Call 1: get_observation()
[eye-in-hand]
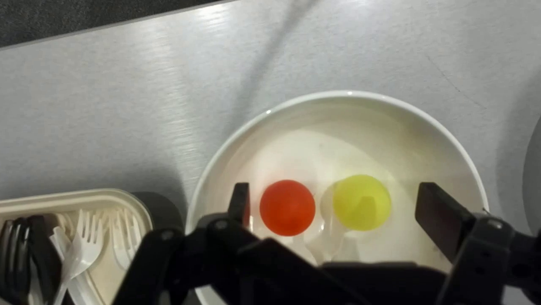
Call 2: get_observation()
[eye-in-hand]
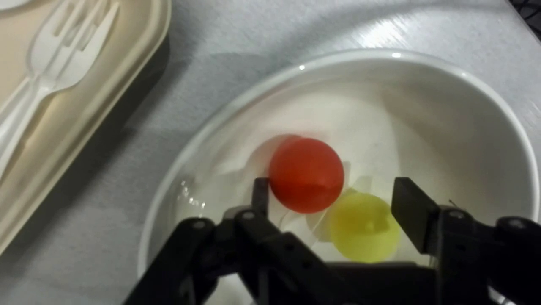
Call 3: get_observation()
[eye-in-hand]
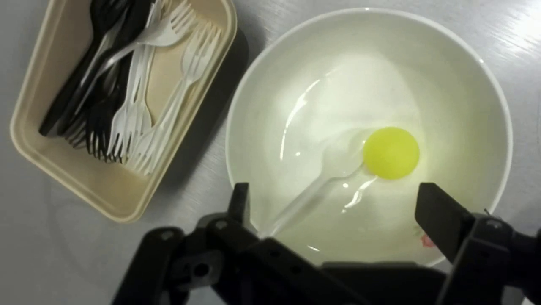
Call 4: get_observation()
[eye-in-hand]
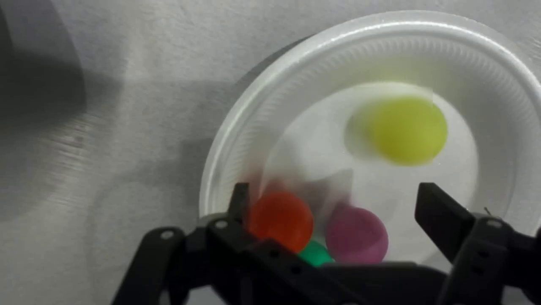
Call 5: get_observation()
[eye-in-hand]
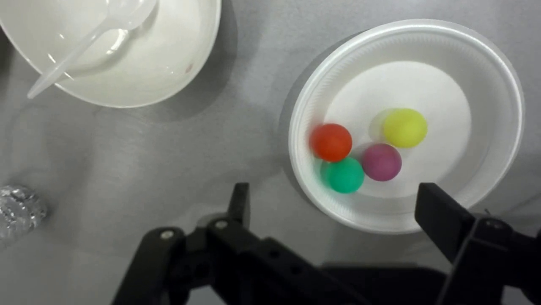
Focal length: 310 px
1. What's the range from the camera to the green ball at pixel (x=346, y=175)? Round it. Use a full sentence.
The camera sees the green ball at pixel (x=346, y=175) at a depth of 0.32 meters.
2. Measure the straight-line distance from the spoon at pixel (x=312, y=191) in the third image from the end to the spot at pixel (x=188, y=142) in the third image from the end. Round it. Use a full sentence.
The direct distance between the spoon at pixel (x=312, y=191) in the third image from the end and the spot at pixel (x=188, y=142) in the third image from the end works out to 0.14 meters.
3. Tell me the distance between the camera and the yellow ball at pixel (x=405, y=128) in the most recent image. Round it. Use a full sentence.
The distance between the lens and the yellow ball at pixel (x=405, y=128) in the most recent image is 0.30 meters.
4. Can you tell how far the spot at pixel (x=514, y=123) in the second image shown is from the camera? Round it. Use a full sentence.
The picture puts the spot at pixel (x=514, y=123) in the second image shown at a depth of 0.12 meters.
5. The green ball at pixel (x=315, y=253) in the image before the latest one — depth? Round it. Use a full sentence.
The camera sees the green ball at pixel (x=315, y=253) in the image before the latest one at a depth of 0.19 meters.
